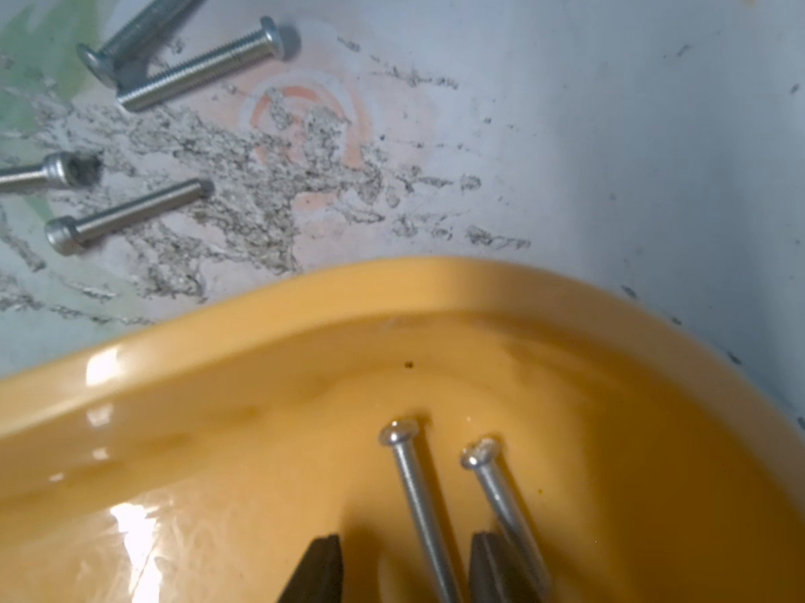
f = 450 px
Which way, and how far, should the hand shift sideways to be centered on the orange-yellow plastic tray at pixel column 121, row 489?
Left: 6.4 cm.
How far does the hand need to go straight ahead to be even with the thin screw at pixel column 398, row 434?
1.9 cm.
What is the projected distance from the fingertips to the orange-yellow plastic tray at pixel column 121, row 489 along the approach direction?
1.1 cm.
